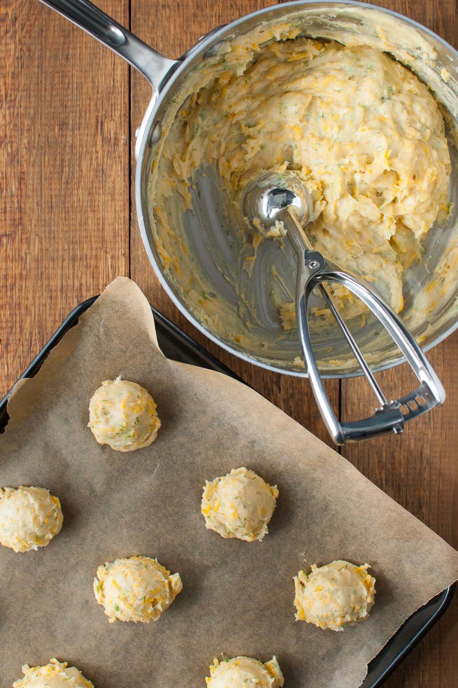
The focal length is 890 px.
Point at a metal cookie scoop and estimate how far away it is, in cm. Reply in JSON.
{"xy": [313, 275], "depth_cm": 47.6}
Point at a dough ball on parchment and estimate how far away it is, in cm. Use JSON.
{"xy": [136, 589], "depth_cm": 54.4}
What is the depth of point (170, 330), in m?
0.565
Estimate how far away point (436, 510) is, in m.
0.576
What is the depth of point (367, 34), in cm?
49.4
